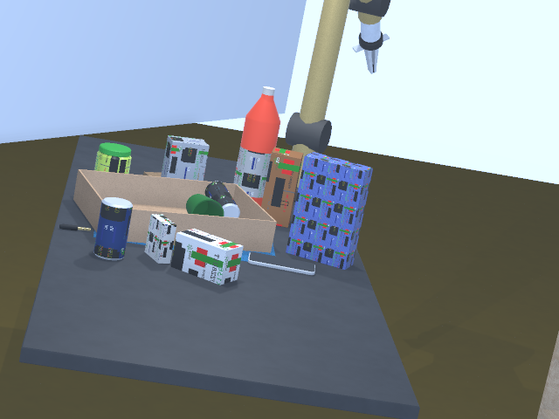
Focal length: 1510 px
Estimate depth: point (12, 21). 6.68 m.
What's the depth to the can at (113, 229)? 3.17 m.
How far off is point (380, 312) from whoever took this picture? 3.19 m.
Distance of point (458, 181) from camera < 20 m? Yes.
